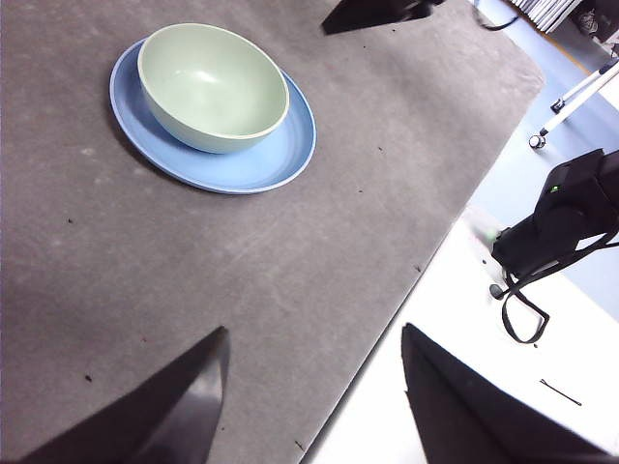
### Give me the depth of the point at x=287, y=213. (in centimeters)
About 44.1 cm.

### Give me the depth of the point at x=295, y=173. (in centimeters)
About 43.3 cm.

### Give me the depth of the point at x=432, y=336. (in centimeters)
About 44.1 cm.

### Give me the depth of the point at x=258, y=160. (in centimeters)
About 45.2 cm.

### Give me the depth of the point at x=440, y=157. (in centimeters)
About 59.3 cm.

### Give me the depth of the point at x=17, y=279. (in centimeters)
About 31.0 cm.

